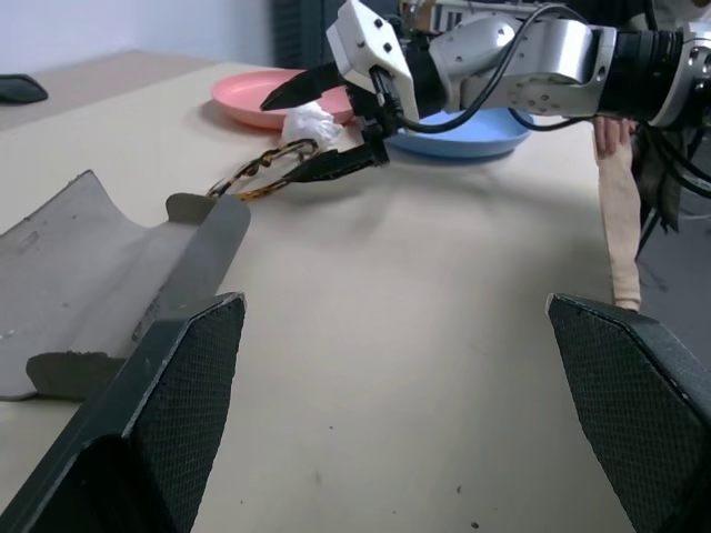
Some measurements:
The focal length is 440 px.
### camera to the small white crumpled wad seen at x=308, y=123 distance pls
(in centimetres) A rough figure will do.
about 44 centimetres

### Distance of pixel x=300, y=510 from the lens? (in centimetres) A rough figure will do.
about 17 centimetres

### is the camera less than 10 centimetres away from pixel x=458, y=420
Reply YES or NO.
NO

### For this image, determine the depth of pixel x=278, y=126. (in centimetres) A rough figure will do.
about 49 centimetres

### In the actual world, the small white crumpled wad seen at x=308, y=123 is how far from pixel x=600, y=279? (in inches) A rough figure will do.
about 12 inches

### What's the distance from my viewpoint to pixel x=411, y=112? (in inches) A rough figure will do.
about 13 inches

